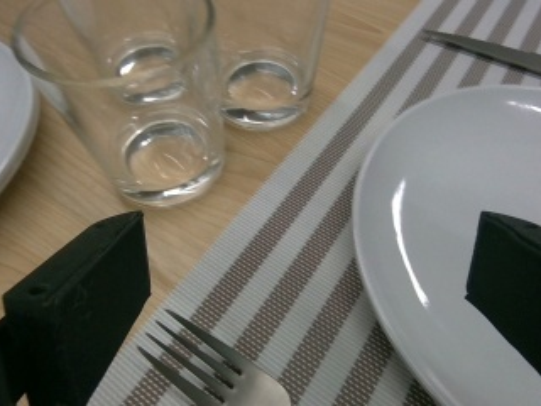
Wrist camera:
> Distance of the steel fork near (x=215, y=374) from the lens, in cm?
About 14.7 cm from the camera.
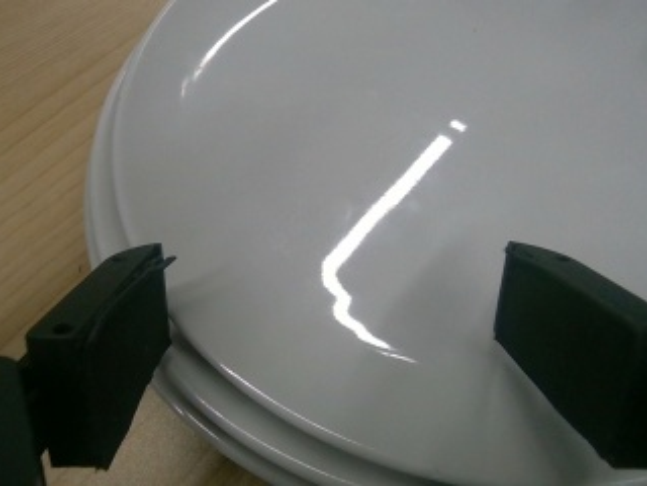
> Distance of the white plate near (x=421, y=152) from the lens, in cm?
About 14.4 cm from the camera.
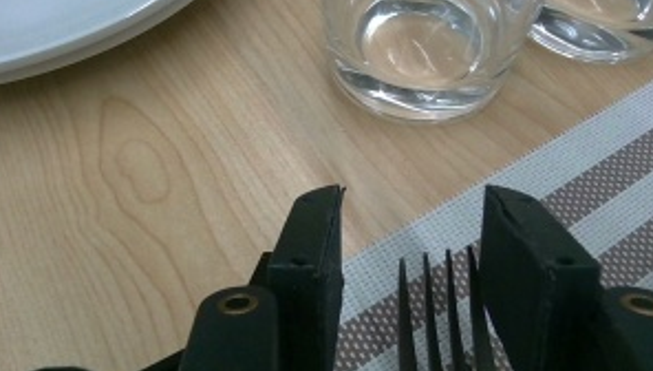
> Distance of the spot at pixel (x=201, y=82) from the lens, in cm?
About 16.6 cm from the camera.
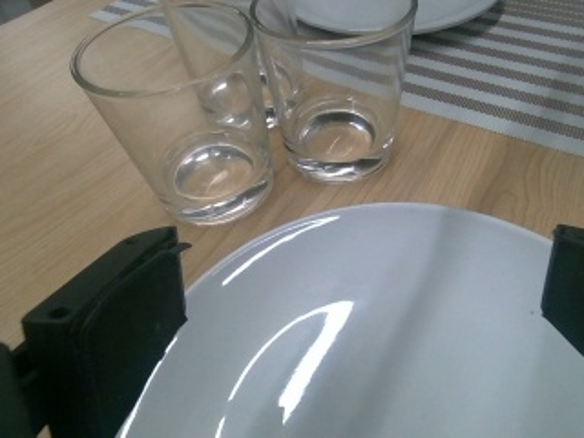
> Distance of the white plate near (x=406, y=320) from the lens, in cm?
About 15.8 cm from the camera.
